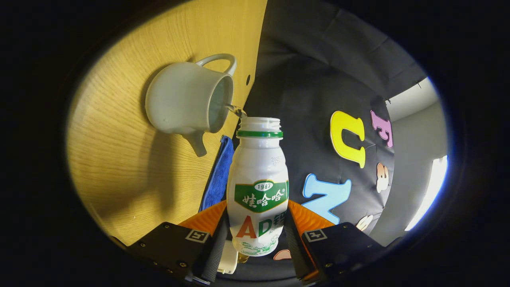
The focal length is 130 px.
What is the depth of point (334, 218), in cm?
42.0
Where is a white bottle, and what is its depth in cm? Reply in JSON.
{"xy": [257, 185], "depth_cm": 8.6}
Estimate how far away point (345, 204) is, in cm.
43.8
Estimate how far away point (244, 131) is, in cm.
9.4
